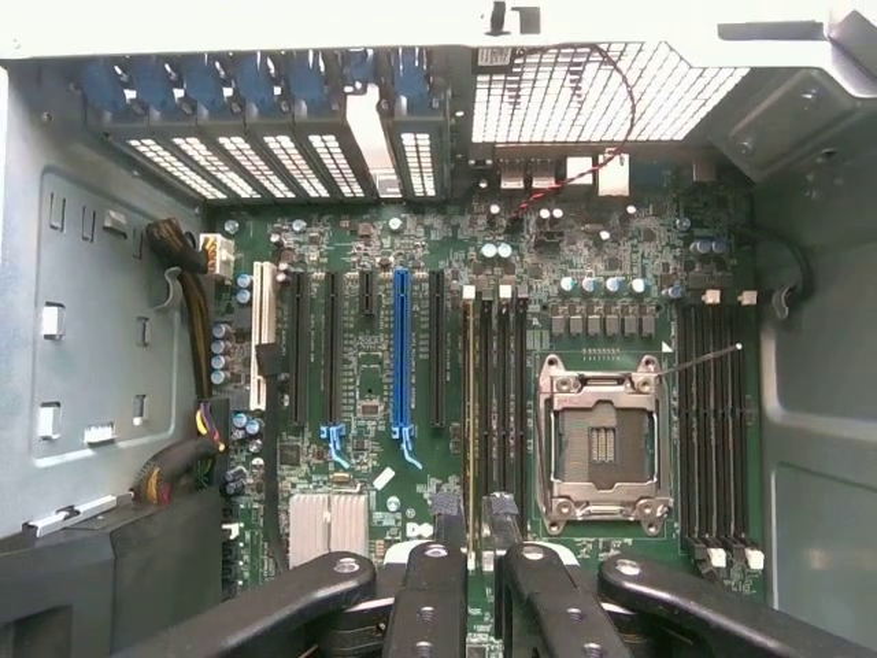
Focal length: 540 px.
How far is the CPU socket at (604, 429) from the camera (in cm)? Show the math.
Physical span ~ 8.4 cm
Endpoints: (604, 372), (604, 520)
Apparent span = 520 - 372 = 148 px
Distance = focal length * physical span / apparent span = 540 * 8.4 / 148 = 30.6 cm
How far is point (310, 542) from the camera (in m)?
0.305
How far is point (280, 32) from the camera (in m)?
0.179
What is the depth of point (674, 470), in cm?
30.9
